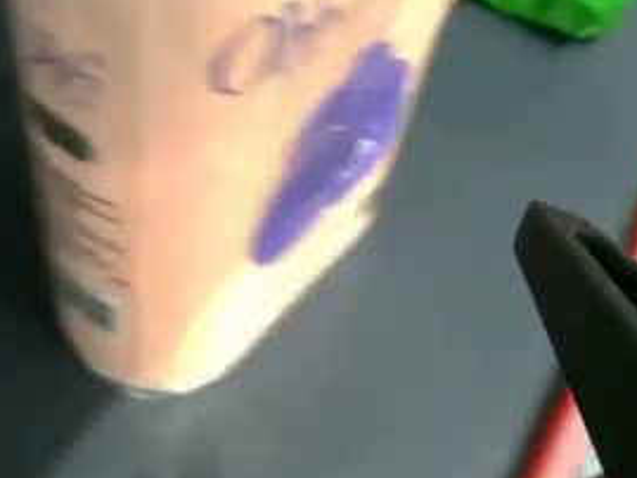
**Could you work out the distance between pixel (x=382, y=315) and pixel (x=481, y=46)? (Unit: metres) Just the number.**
0.203

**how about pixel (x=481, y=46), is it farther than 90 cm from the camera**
no

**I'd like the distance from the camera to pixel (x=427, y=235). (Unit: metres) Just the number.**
0.367

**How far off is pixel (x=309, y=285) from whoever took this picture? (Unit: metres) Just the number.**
0.327

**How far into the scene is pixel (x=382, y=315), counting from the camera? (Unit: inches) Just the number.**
13.2

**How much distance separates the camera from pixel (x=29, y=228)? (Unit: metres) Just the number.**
0.335

